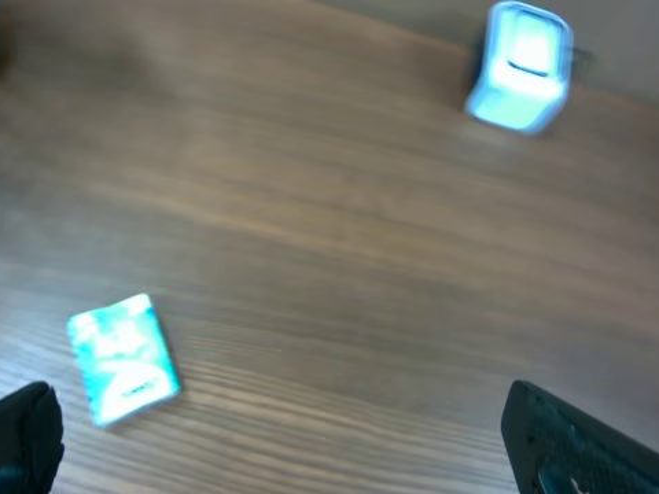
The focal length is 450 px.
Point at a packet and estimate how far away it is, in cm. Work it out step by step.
Location: (124, 360)
Opposite edges: (105, 307), (139, 410)
Span in pixels = √((139 - 105)² + (410 - 307)²) = 108 px
True span ≈ 7.4 cm
Distance = focal length · true span / span in pixels = 450 · 7.4 / 108 = 30.8 cm
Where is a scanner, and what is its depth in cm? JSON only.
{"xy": [518, 66], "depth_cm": 49.6}
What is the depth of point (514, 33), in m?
0.503
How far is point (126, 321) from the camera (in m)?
0.308
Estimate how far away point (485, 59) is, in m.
0.516
